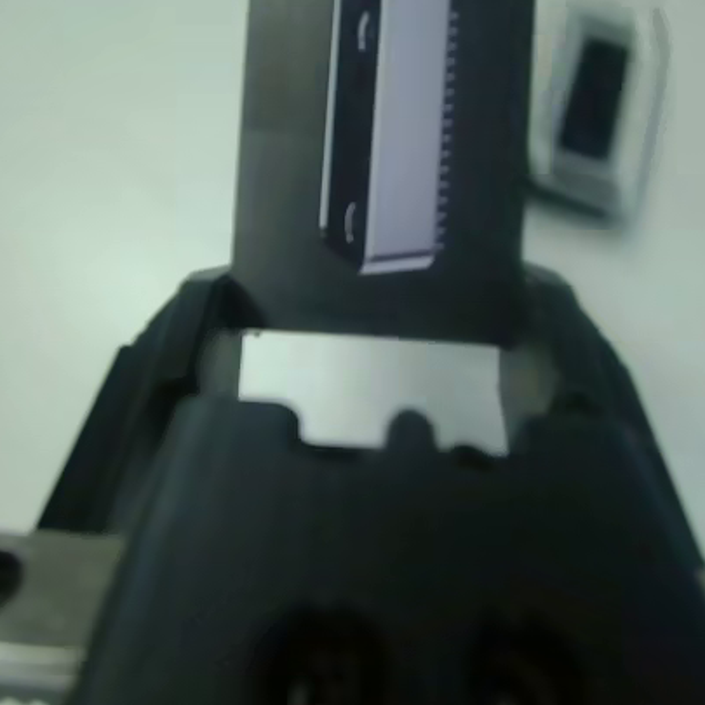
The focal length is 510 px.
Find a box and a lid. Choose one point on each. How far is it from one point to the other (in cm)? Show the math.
Box: at (603, 115), depth: about 20.7 cm
Lid: at (401, 86), depth: about 9.6 cm
Offset across the image: about 9.6 cm
Depth offset = 20.7 - 9.6 = 11.1 cm
Distance = sqrt(offset across the image^2 + depth offset^2) = sqrt(9.6^2 + 11.1^2) = 14.7 cm
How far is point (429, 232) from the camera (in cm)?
9.7
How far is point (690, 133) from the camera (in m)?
0.232
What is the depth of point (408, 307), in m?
0.097
